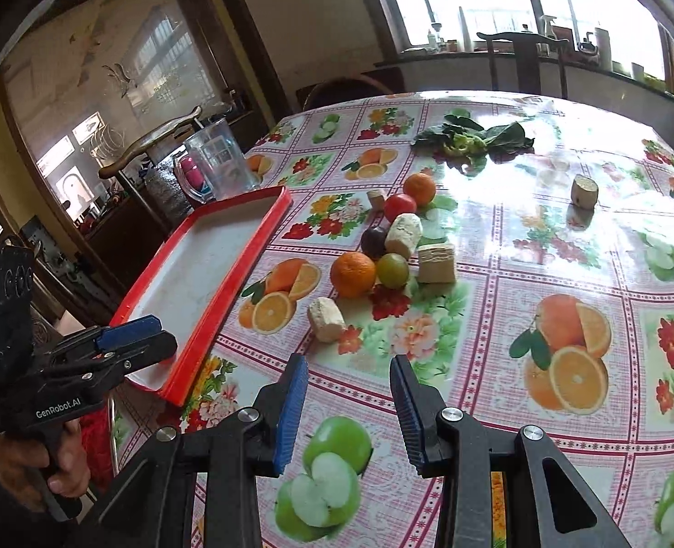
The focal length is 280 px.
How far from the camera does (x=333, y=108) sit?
0.526 m

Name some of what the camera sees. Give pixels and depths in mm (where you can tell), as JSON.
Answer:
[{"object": "tomato", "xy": [400, 206], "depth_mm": 261}, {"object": "lone tan block", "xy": [584, 190]}, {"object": "green fruit", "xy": [393, 270], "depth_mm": 213}, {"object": "dark plum", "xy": [374, 242], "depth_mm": 246}]

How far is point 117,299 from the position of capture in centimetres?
106.5

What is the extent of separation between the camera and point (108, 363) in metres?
0.119

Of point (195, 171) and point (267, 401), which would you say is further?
point (195, 171)

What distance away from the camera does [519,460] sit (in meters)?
0.053

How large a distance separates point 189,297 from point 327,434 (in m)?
0.248

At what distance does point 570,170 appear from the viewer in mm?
245

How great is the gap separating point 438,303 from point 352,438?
11.5 centimetres

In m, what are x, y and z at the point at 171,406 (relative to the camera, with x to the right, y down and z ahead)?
(-0.156, 0.121, 0.208)

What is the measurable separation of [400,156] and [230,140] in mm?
269

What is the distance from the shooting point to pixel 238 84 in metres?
1.392

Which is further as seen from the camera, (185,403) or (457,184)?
(457,184)

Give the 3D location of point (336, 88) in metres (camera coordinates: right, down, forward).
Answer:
(-0.012, -1.234, 1.577)

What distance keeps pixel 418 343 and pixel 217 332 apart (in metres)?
0.190

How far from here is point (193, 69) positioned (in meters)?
1.256

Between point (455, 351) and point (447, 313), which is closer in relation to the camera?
point (455, 351)

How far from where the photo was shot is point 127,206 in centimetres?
100.5
